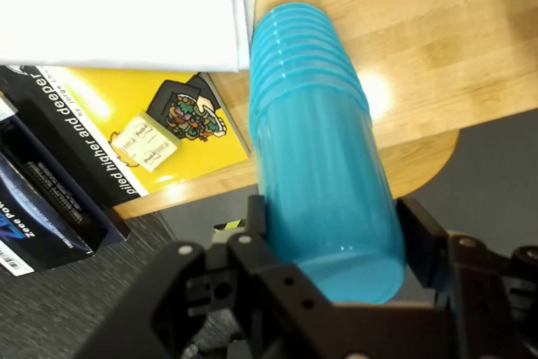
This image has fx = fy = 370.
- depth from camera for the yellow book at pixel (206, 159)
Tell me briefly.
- 40.2 cm.
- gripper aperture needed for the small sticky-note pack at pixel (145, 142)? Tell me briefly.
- 5.1 cm, roughly.
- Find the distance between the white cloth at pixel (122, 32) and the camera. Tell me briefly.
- That's 30.1 cm.
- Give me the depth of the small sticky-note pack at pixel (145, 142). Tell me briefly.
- Looks like 38.0 cm.
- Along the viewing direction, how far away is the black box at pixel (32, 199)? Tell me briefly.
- Roughly 38.7 cm.
